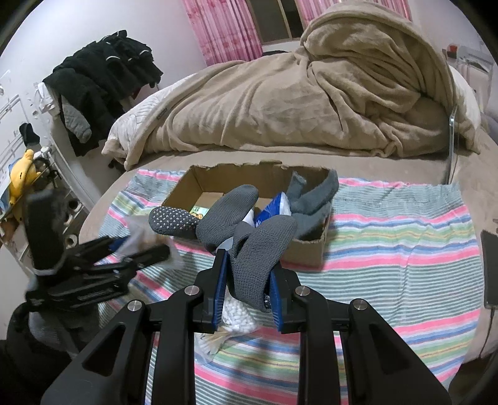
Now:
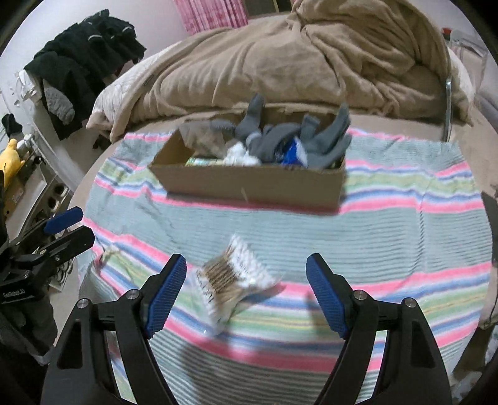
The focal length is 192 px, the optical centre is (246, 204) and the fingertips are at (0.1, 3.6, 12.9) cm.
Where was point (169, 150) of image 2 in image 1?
[177, 193]
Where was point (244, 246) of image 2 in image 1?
[232, 298]
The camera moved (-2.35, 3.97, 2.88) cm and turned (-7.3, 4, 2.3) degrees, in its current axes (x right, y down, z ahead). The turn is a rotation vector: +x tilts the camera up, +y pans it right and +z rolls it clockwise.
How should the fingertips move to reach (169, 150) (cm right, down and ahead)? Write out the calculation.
Match in image 1: (177, 193)
Lens distortion: too large to triangulate
Depth ≈ 28.3 cm
Right of the camera ≈ -12.4 cm
Down from the camera ≈ -8.7 cm
From the fingertips = (right, down, depth) - fingertips = (-12.4, -8.7, 28.3) - (0.1, 3.6, 12.9) = (-12.5, -12.3, 15.4) cm
Between the fingers? no
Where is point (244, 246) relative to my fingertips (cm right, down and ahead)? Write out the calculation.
Match in image 1: (232, 298)
Lens distortion: too large to triangulate
Depth ≈ 18.0 cm
Right of the camera = (x - centre x) · depth / focal length = (244 - 246) · 18.0 / 192 = -0.2 cm
Down from the camera = (y - centre y) · depth / focal length = (246 - 204) · 18.0 / 192 = 3.9 cm
From the fingertips = (right, down, depth) - fingertips = (-0.2, 3.9, 18.0) - (0.1, 3.6, 12.9) = (-0.3, 0.3, 5.1) cm
Between the fingers? no
